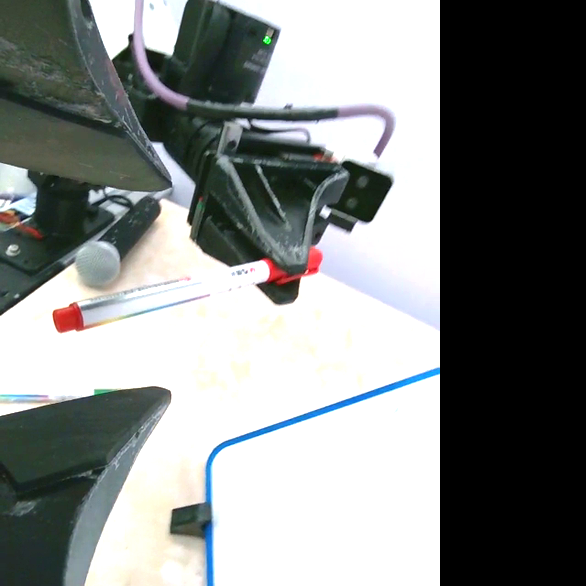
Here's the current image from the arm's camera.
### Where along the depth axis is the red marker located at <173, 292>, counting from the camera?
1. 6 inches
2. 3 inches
1. 6 inches

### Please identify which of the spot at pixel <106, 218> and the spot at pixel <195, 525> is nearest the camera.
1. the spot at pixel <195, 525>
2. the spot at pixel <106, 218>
1. the spot at pixel <195, 525>

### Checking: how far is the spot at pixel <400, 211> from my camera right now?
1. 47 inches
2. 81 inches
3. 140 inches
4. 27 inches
4. 27 inches

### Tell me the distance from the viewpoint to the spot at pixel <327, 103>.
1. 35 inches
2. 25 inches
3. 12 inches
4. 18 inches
2. 25 inches

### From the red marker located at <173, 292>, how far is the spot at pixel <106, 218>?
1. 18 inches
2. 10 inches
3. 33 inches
1. 18 inches

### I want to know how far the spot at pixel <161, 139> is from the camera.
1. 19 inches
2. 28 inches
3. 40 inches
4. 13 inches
4. 13 inches

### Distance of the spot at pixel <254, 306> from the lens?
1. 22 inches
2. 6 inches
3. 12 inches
1. 22 inches

